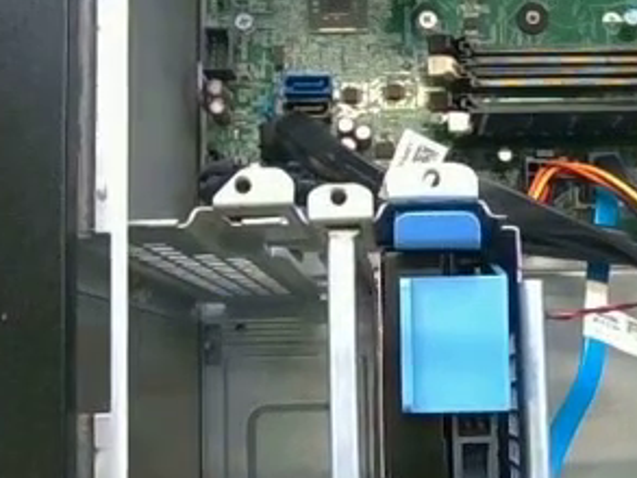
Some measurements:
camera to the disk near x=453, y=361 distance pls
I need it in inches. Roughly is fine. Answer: 6 inches
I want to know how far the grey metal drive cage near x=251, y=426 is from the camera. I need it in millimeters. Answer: 316 millimeters
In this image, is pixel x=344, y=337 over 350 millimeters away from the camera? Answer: no
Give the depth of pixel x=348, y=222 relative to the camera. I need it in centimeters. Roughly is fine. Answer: 17 centimeters
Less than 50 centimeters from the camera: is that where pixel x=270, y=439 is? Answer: yes
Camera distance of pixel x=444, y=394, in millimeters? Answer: 159 millimeters
